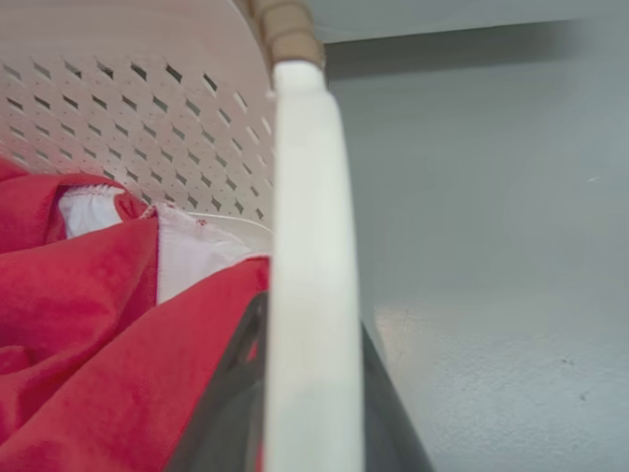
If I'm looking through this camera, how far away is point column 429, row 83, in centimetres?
24 centimetres.
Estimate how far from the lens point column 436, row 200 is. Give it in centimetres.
22 centimetres.
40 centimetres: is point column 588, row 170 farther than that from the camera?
Nope.
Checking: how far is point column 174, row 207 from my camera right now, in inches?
8 inches.
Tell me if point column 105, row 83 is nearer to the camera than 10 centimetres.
Nope.
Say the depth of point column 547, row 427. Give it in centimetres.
17 centimetres.
